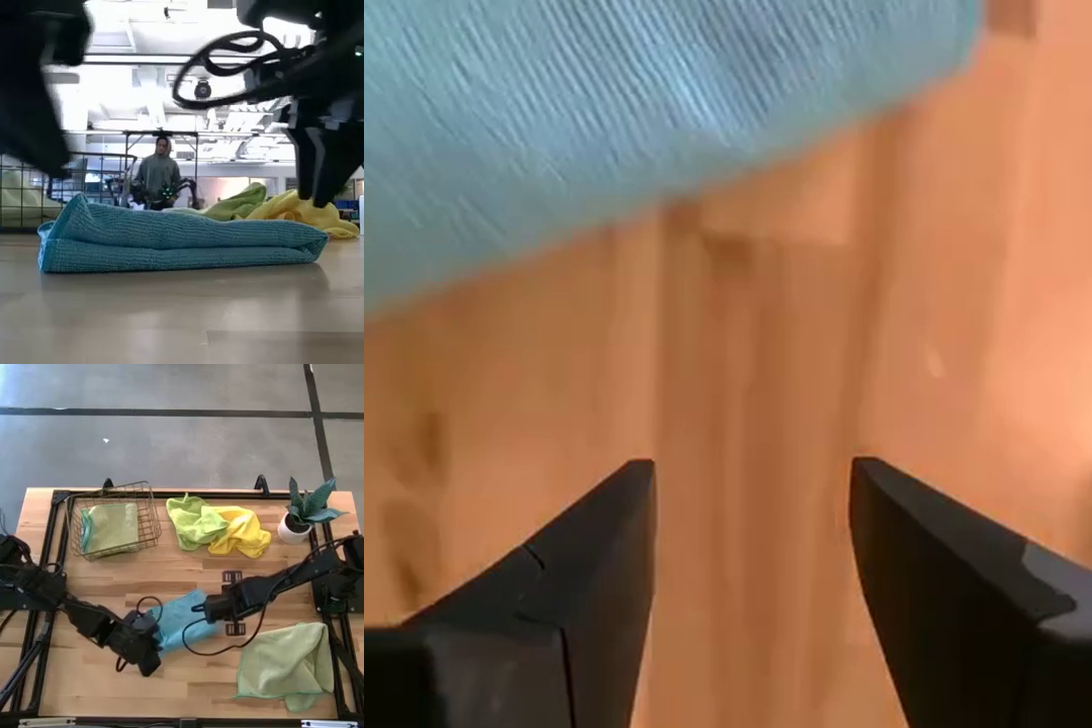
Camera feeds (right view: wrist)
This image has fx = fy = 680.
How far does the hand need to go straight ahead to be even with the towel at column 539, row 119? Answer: 3.2 cm
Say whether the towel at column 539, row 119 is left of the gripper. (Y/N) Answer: Y
